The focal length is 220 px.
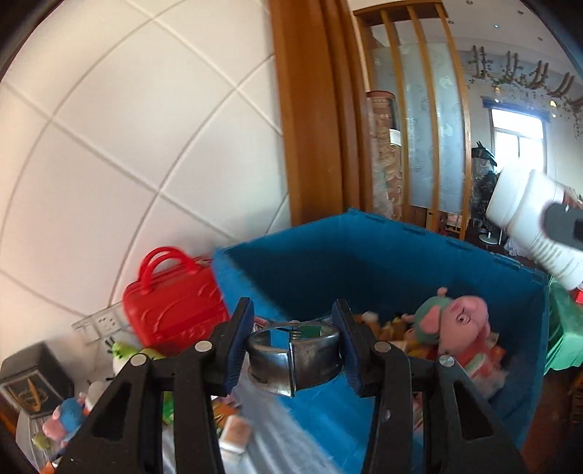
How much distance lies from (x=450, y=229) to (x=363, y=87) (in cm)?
303.8

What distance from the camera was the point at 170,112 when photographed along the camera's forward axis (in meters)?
0.480

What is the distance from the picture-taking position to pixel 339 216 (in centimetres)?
61.4

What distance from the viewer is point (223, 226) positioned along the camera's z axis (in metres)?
0.702

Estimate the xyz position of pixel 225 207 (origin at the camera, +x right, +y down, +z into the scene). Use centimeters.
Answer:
(-21.1, -12.7, 69.0)

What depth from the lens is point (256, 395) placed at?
42.2 cm

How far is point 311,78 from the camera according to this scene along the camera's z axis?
2.082ft

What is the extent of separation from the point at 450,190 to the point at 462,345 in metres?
1.260

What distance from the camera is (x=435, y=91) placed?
2.979 feet

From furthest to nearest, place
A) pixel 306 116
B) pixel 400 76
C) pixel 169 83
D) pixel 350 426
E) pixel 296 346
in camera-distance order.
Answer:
1. pixel 400 76
2. pixel 306 116
3. pixel 169 83
4. pixel 350 426
5. pixel 296 346

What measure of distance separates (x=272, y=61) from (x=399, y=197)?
987mm

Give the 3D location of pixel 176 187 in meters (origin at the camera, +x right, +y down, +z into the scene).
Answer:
(-0.323, -0.167, 0.561)

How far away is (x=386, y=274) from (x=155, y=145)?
71.2 cm

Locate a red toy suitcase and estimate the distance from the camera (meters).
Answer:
[171,303], 0.456 meters

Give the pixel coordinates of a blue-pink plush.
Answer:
(67, 419)

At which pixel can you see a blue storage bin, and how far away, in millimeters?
(364, 255), 596 millimeters

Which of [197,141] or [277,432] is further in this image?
[197,141]

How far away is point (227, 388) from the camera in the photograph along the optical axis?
6.1 centimetres

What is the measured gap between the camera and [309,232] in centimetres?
56.8

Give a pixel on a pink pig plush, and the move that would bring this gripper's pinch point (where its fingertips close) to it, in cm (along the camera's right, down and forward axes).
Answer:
(456,321), offset (26.0, 8.2, 13.7)

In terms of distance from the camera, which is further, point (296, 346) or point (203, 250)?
point (203, 250)

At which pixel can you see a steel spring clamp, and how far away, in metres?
[295,352], 0.076 metres

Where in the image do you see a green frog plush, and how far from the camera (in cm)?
[124, 354], 38.1 cm
